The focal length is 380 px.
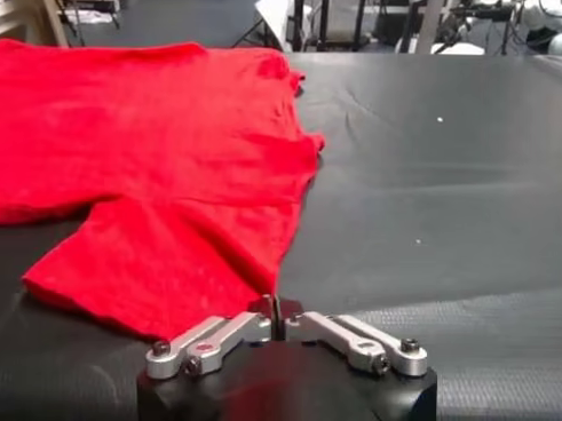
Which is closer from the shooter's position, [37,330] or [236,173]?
[37,330]

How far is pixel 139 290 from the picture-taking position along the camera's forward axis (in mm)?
229

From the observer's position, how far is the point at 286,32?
3.05m

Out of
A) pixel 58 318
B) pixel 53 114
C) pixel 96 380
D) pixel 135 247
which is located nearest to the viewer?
pixel 96 380

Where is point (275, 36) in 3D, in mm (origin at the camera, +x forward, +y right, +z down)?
(2945, -49, -1355)

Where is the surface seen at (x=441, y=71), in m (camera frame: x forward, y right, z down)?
(0.571, 0.234, -0.204)

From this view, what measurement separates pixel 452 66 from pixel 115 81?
1.632 feet

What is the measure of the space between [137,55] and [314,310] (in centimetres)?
52.5

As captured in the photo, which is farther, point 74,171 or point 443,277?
point 74,171

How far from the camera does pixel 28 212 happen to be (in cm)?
28.4

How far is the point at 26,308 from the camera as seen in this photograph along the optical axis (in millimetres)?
224

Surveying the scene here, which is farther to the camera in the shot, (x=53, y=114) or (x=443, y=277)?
(x=53, y=114)

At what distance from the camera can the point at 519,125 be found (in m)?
0.44

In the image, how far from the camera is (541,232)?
11.77 inches

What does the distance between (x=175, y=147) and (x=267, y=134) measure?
9.5cm

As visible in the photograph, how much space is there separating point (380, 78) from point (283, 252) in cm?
38.0

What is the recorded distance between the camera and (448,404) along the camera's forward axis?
7.56 inches

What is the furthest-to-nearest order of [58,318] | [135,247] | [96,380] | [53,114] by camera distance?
[53,114] → [135,247] → [58,318] → [96,380]

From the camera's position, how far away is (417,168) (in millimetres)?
366

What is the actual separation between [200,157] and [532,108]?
409 mm

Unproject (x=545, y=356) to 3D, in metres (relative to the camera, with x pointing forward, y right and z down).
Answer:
(0.216, 0.146, 0.081)

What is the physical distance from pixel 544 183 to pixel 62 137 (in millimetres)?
469

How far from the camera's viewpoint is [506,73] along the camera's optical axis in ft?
1.88
